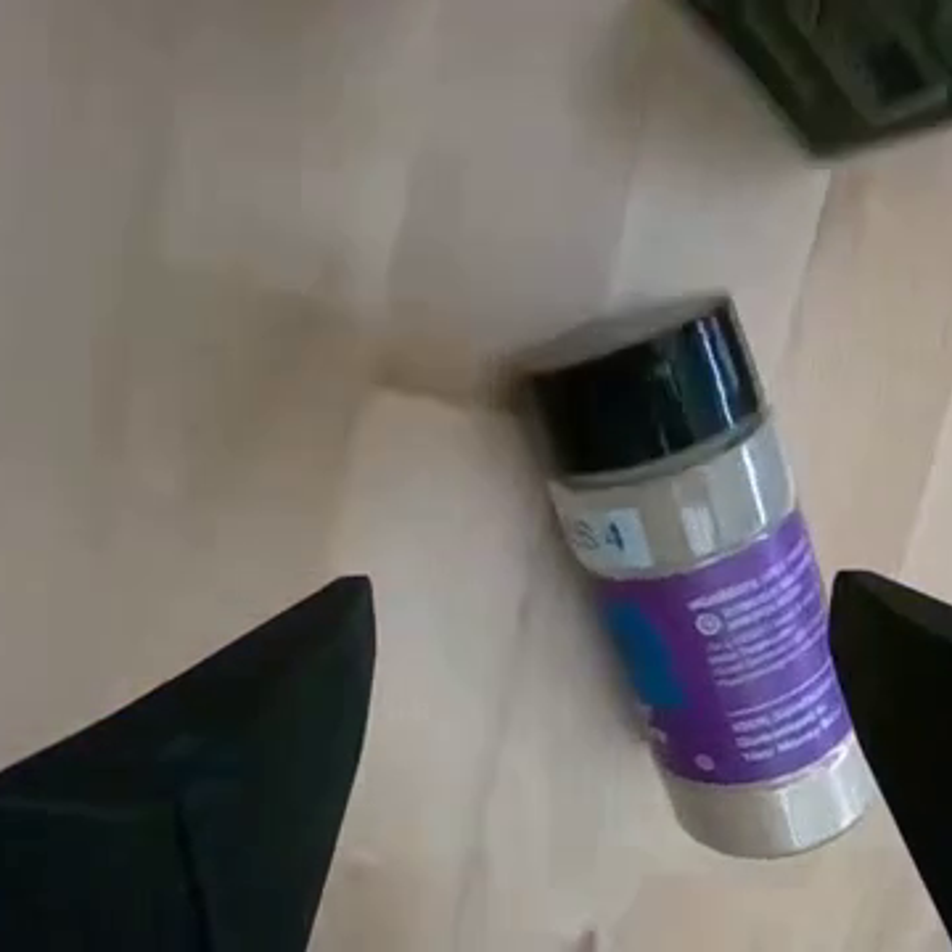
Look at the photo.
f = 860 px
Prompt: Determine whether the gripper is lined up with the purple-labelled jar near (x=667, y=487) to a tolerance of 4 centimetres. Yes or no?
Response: yes

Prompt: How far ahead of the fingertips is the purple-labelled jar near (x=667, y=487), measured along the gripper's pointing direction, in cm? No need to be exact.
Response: 5

